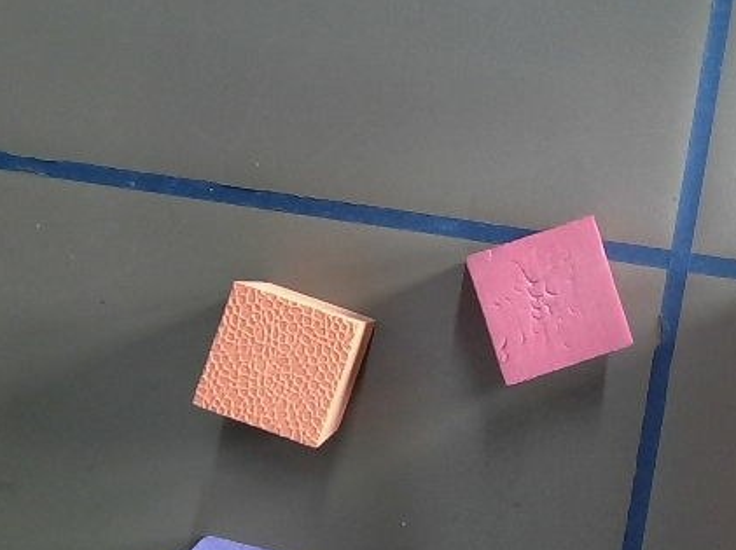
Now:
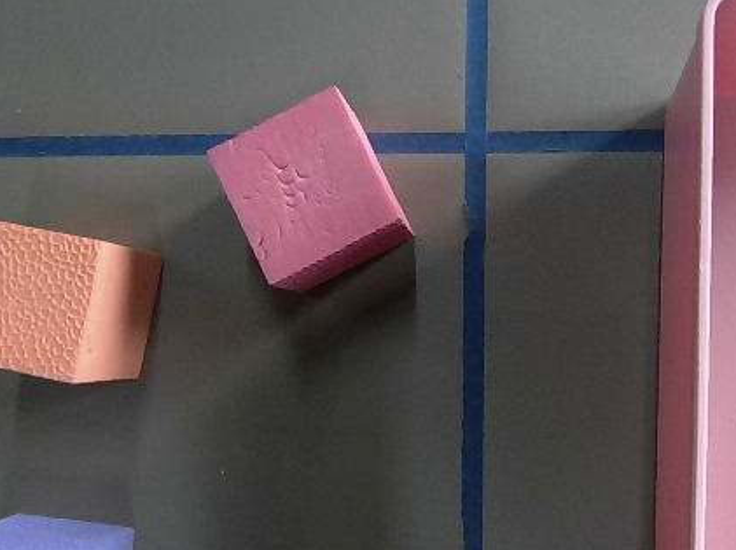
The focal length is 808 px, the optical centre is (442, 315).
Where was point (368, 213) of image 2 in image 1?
[604, 337]
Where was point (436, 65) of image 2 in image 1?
[654, 185]
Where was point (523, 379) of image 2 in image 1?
[688, 481]
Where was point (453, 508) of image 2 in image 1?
out of view
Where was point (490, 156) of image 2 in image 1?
[690, 275]
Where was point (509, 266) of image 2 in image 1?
[692, 378]
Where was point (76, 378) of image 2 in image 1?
[318, 442]
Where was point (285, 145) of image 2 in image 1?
[539, 263]
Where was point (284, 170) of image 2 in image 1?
[534, 284]
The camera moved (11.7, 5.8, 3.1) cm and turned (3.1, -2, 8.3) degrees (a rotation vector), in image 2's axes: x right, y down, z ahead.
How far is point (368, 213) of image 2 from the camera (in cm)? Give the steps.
Same point in image 1: (604, 337)
Lens distortion: small
Corrected for the turn = (604, 337) rotated by (-3.1, 2, -8.3) degrees = (639, 355)
Shift in x = 639 - 368 = 271 px
Pixels from centre = 639 - 442 = 197 px
Depth = (focal length * move right - pixels from centre * move ahead) / shift = (808 * 11.7 - 197 * 3.1) / 271 = (9453.6 - 610.7) / 271 = 8842.9 / 271 = 32.6 cm
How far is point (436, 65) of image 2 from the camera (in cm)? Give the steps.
Same point in image 1: (654, 185)
Lens distortion: small
Corrected for the turn = (654, 185) rotated by (-3.1, 2, -8.3) degrees = (665, 197)
Shift in x = 665 - 436 = 229 px
Pixels from centre = 665 - 442 = 223 px
Depth = (focal length * move right - pixels from centre * move ahead) / shift = (808 * 11.7 - 223 * 3.1) / 229 = (9453.6 - 691.3) / 229 = 8762.3 / 229 = 38.3 cm
